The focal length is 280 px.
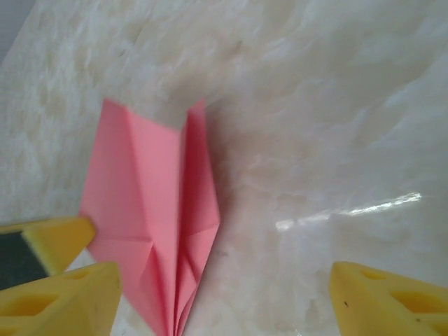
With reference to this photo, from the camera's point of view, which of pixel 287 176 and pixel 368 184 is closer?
pixel 368 184

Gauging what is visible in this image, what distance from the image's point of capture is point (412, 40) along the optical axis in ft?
0.452

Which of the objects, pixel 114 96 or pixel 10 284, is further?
pixel 114 96

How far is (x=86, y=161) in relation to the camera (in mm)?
334

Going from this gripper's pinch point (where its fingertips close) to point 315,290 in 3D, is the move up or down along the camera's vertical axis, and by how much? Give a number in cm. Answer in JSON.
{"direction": "down", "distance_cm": 3.5}

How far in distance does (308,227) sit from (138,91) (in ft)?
0.693

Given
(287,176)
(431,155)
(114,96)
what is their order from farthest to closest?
(114,96) → (287,176) → (431,155)

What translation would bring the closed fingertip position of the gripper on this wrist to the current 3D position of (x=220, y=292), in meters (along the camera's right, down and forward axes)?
(-0.003, 0.054, 0.108)

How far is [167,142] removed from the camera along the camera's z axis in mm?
169

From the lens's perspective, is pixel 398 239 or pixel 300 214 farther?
pixel 300 214

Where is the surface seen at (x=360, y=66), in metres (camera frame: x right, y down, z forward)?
(0.076, -0.058, 0.152)

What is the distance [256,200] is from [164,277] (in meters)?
0.085

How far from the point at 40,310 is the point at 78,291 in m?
0.013

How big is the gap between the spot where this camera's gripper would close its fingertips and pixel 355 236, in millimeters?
89

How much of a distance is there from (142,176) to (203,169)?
40 millimetres

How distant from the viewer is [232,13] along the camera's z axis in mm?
210

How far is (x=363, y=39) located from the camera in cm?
15.2

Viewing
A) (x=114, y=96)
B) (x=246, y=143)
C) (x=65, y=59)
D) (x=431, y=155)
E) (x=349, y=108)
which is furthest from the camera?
(x=65, y=59)

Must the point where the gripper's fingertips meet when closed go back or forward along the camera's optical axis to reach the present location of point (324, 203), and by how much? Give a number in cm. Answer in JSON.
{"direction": "forward", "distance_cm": 6.6}

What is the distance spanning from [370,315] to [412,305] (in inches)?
0.50

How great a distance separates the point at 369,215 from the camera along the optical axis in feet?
0.475

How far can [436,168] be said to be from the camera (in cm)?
12.9

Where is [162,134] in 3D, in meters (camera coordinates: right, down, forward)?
(-0.038, -0.023, 0.169)

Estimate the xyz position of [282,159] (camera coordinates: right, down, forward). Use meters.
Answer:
(0.037, -0.008, 0.178)

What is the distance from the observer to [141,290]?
0.616 feet

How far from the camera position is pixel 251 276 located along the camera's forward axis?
187 millimetres

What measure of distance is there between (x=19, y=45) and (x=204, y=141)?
1.818 feet
